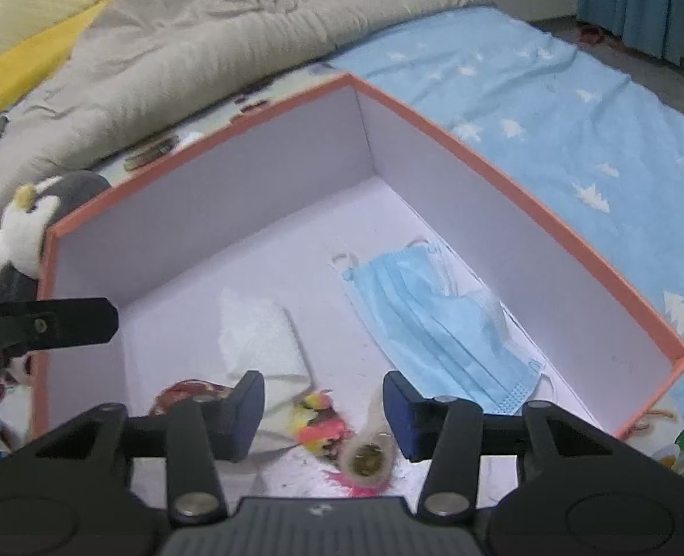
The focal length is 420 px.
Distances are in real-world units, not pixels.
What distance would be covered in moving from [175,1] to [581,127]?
39.26 inches

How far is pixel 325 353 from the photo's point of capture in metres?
0.32

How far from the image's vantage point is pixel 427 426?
0.10 meters

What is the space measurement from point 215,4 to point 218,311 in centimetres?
76.5

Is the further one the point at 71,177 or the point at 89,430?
the point at 71,177

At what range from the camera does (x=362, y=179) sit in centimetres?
42.6

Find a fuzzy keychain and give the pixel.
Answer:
[364, 452]

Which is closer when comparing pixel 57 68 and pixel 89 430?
pixel 89 430

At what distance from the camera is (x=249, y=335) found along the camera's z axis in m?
0.31

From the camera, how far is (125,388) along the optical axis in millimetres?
332

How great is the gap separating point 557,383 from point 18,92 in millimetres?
1850

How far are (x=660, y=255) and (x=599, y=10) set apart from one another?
211.1cm

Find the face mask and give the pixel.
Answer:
(436, 326)

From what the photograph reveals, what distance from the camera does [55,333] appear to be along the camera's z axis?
5.23 inches

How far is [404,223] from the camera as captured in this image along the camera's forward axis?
0.38 m

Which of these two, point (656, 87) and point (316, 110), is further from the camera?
point (656, 87)

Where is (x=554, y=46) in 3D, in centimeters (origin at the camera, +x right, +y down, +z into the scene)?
(35.2, -37.6, 56.3)

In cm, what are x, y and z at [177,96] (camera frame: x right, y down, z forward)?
(-24.8, -27.7, 57.6)

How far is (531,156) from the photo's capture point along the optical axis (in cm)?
40.7
